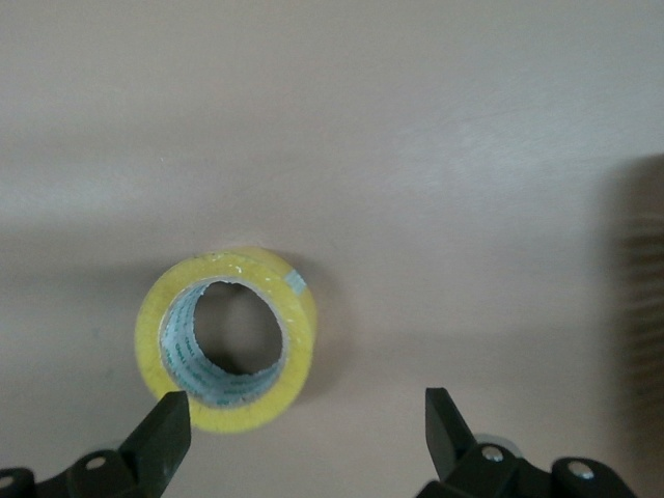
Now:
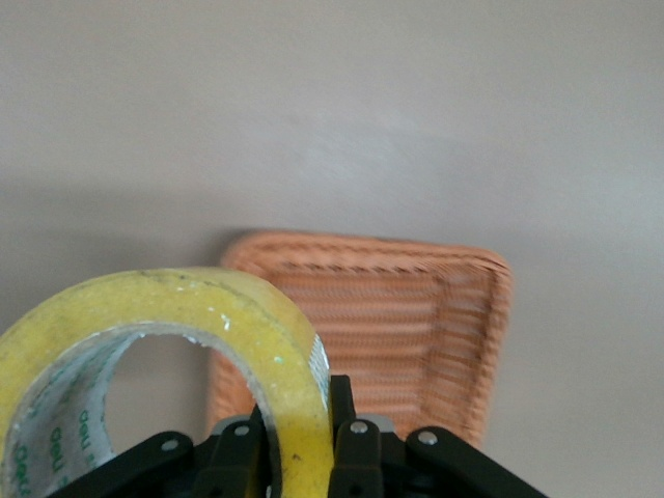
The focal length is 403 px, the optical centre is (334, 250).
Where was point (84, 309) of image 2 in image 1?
moved
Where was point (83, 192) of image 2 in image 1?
[482, 145]
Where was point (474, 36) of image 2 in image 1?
out of view
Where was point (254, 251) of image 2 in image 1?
out of view
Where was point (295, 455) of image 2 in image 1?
moved
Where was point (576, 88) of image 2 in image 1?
out of view
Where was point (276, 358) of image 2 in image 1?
moved
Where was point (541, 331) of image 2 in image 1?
out of view
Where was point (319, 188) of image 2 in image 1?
out of view
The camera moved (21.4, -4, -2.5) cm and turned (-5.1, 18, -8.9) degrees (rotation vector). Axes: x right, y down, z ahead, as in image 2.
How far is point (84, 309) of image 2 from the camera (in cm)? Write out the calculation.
Same point in image 1: it moved, so can't triangulate
Estimated depth ≈ 11.5 cm
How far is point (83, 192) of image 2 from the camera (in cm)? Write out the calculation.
Same point in image 1: (482, 145)
Lens distortion: small
Without the rotation = (482, 145) rotated by (5.1, -18, 8.9) degrees = (368, 128)
Disparity in x = 368 - 83 = 285 px
Pixels from centre = 368 - 334 = 34 px
Depth = (focal length × move right - pixels from centre × move ahead) / disparity = (403 × 21.4 - 34 × (-2.5)) / 285 = (8624.2 - (-85)) / 285 = 8709.2 / 285 = 30.6 cm
